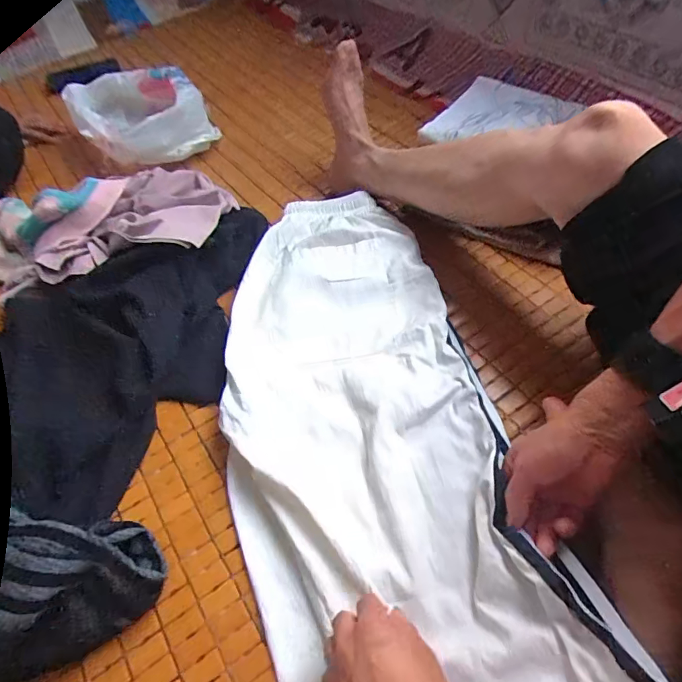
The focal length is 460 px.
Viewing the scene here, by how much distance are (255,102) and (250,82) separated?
3.94 inches

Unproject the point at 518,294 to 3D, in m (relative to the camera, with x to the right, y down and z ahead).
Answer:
(0.229, -0.060, 0.599)

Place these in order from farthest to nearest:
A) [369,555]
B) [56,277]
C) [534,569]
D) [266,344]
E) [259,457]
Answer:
[56,277], [266,344], [259,457], [369,555], [534,569]

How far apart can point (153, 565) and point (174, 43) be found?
138.9 cm

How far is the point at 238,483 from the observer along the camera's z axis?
0.45 m

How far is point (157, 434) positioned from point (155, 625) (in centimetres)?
19.5

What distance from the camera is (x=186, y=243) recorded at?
596 mm

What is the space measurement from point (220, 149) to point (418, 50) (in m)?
0.54

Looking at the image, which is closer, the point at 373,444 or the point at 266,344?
the point at 373,444

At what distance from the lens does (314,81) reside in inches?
37.91

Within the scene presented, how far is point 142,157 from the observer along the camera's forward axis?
848 mm

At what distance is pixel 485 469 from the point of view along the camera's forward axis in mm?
430

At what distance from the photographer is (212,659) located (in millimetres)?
396

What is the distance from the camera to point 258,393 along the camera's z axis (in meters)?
0.51

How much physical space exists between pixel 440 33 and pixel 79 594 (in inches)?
46.90

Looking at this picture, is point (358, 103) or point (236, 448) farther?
point (358, 103)

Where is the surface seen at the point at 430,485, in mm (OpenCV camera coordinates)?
(87, 141, 452)

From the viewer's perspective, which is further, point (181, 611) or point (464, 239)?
point (464, 239)

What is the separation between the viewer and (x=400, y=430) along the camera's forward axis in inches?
19.11

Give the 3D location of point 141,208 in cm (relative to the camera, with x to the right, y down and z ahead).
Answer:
(-29.5, -19.5, 68.4)

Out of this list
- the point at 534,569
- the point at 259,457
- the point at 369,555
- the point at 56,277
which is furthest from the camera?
the point at 56,277

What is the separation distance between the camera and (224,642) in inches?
15.86

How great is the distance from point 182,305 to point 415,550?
0.40 meters
